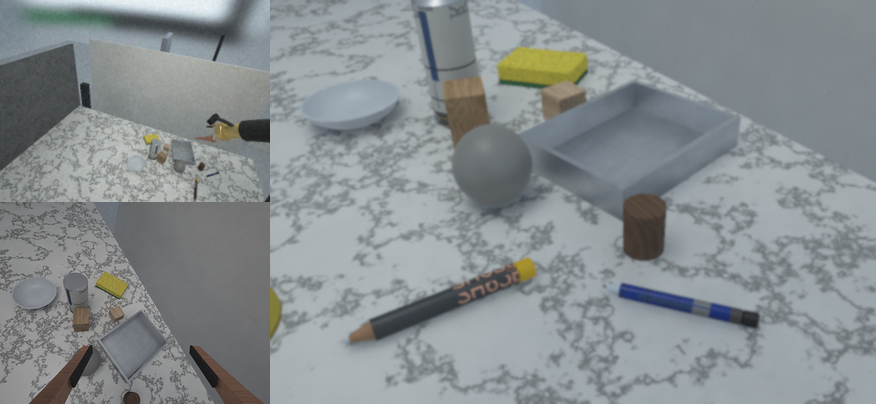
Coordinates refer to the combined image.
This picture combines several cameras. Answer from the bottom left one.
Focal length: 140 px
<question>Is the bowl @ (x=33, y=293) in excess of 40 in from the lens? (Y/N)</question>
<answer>N</answer>
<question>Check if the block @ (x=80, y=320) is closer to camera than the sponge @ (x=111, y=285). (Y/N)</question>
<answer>Y</answer>
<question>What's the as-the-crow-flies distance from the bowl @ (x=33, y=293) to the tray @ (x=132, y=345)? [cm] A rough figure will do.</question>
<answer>33 cm</answer>
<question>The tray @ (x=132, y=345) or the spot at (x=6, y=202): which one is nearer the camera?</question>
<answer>the tray @ (x=132, y=345)</answer>
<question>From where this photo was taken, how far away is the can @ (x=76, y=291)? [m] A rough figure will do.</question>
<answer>0.30 m</answer>
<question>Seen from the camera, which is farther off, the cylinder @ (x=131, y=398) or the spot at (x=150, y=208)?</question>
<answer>the spot at (x=150, y=208)</answer>
